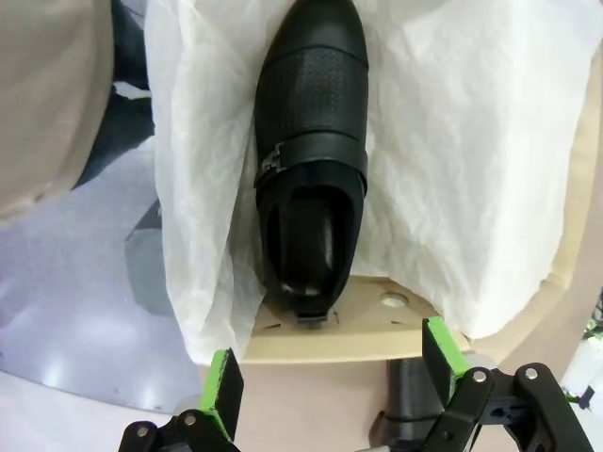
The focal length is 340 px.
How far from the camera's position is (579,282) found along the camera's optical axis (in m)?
0.39

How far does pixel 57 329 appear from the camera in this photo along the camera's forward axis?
1371 millimetres

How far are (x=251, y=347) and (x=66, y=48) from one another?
1.108 feet

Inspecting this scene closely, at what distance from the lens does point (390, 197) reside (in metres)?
0.29

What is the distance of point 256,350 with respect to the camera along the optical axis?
0.785ft

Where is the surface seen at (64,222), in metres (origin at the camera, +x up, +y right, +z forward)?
(0.041, -1.008, 1.200)

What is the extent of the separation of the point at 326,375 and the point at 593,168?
1.340 feet

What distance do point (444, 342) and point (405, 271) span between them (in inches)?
7.28

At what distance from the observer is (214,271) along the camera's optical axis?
21.9cm

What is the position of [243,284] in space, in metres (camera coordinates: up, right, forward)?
(-0.041, -0.047, 0.265)

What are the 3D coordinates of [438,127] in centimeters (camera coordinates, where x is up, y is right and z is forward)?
(7.7, 10.0, 23.2)

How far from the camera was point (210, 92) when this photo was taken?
200 millimetres

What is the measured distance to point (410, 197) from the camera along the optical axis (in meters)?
0.27

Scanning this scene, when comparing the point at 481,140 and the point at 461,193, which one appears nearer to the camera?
the point at 481,140

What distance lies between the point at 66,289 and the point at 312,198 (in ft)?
5.11

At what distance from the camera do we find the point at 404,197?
275mm

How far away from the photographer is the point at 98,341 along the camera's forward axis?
1.40 metres

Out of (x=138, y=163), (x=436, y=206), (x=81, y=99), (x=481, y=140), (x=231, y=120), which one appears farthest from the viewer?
(x=138, y=163)

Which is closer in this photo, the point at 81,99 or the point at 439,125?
the point at 439,125

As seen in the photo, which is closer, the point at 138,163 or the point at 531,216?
the point at 531,216

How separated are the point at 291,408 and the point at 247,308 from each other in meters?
0.22

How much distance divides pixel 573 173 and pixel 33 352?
228.5 cm

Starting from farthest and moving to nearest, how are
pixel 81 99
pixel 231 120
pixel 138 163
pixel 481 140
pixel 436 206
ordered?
pixel 138 163
pixel 81 99
pixel 436 206
pixel 231 120
pixel 481 140
